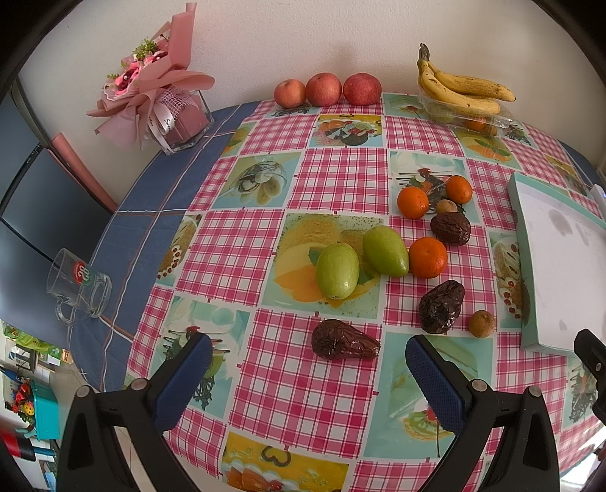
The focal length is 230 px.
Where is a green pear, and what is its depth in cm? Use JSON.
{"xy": [383, 246], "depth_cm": 19.4}
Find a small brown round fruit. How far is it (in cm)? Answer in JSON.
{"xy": [483, 323], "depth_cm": 15.2}
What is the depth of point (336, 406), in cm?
16.8
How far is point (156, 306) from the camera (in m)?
0.252
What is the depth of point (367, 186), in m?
0.270
